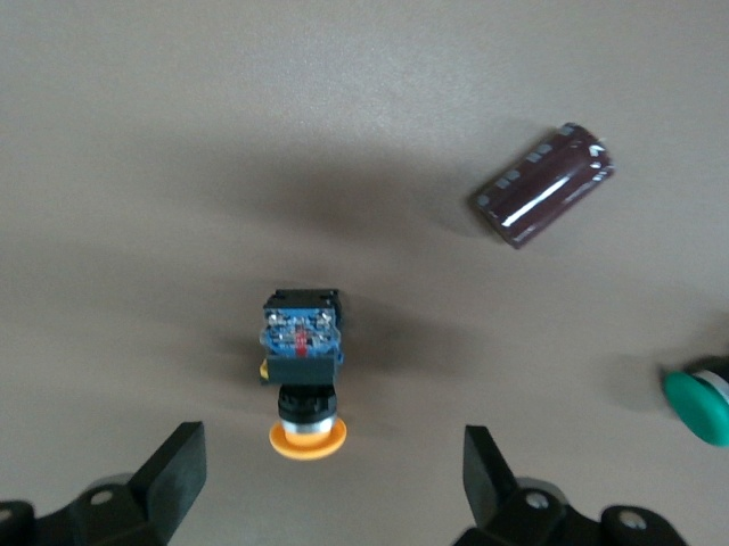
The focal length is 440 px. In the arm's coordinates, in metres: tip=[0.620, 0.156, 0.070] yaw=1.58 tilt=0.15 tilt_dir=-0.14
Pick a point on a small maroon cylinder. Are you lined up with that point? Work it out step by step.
Small maroon cylinder: pixel (567, 165)
Spot straight below the gripper: (348, 350)
Gap right in the image ≈ 0.095 m
Gap up in the image ≈ 0.095 m
Image right, in the arm's axes = (cos(yaw), sin(yaw)) = (cos(1.58), sin(1.58)) = (-0.009, 1.000)
Image up, in the arm's axes = (-sin(yaw), cos(yaw)) = (-1.000, -0.009)
Move = gap right × image right + gap up × image up = 0.095 × (-0.009, 1.000) + 0.095 × (-1.000, -0.009) = (-0.096, 0.094) m
Target = tip + move = (0.620, 0.156) + (-0.096, 0.094) = (0.524, 0.250) m
Length of the move = √((-0.096)² + 0.094²) = 0.134 m
Lined up (within 0.02 m)? 0.134 ≥ 0.02, so no
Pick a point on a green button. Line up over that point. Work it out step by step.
Green button: pixel (699, 404)
Spot straight below the gripper: (348, 350)
Gap right in the image ≈ 0.173 m
Gap up in the image ≈ -0.020 m
Image right, in the arm's axes = (cos(yaw), sin(yaw)) = (cos(1.58), sin(1.58)) = (-0.009, 1.000)
Image up, in the arm's axes = (-sin(yaw), cos(yaw)) = (-1.000, -0.009)
Move = gap right × image right + gap up × image up = 0.173 × (-0.009, 1.000) + (-0.020) × (-1.000, -0.009) = (0.018, 0.173) m
Target = tip + move = (0.620, 0.156) + (0.018, 0.173) = (0.638, 0.329) m
Length of the move = √(0.018² + 0.173²) = 0.174 m
Lined up before the move (within 0.02 m)? 0.174 ≥ 0.02, so no
